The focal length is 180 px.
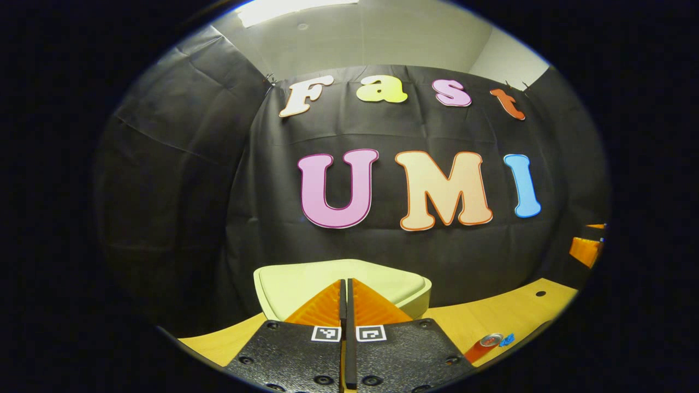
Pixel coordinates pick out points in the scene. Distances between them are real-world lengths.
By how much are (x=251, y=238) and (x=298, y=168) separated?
0.370 metres

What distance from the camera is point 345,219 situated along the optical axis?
562 millimetres

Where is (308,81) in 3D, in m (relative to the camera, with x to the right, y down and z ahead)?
(-0.221, -0.724, 0.716)

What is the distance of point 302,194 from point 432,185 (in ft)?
1.475

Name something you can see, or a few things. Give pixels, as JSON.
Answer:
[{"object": "bin", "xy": [284, 283]}]

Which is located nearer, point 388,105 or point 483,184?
point 483,184

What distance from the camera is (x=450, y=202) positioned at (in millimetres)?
503

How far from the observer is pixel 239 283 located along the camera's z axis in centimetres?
56.0

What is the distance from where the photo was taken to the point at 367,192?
1.836 ft

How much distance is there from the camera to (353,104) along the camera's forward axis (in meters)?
0.630

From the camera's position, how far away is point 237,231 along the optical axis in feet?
1.991

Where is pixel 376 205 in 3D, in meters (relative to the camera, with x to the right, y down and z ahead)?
(0.089, 0.024, 0.551)

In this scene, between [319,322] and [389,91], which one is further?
[389,91]

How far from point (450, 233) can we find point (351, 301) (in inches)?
20.03

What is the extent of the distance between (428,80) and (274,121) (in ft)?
2.575

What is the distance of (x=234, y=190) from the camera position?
0.626m

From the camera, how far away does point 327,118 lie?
62.9cm

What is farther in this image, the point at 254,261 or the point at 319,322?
the point at 254,261
